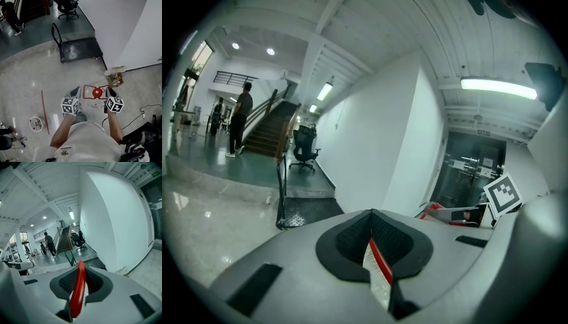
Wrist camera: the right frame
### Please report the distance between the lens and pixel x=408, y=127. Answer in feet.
3.0 ft.

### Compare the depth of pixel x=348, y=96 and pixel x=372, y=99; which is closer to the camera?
Pixel x=372, y=99.

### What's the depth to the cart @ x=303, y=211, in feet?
3.6 ft.

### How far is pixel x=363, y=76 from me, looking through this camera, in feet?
6.2 ft.

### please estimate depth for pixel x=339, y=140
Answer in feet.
6.8 ft.

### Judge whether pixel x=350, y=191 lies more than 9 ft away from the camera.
No.

